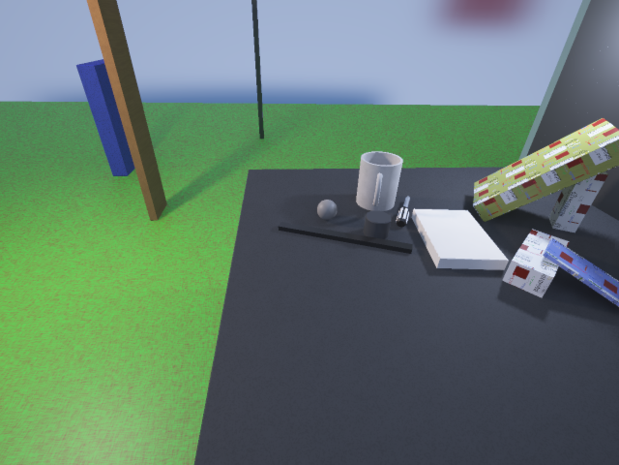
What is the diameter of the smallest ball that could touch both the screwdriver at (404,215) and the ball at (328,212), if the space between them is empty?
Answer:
Around 11.5 centimetres
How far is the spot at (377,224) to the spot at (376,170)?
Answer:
Around 12.4 centimetres
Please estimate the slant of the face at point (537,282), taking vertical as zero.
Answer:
Around 0°
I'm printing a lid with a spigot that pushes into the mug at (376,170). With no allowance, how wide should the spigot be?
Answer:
Around 7.5 centimetres
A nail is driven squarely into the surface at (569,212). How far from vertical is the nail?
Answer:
Around 90°
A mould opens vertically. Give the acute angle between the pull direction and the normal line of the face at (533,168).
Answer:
Around 44°
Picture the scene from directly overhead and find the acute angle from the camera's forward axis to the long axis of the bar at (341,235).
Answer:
Around 75°
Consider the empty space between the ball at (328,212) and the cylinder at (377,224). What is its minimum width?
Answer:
Around 6.0 centimetres
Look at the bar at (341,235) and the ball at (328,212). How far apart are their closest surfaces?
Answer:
Around 3.5 centimetres
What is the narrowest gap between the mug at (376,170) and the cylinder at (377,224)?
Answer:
Around 3.1 centimetres
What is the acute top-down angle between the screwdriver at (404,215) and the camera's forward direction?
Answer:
Around 20°
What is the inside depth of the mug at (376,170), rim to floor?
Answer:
Around 9.8 centimetres
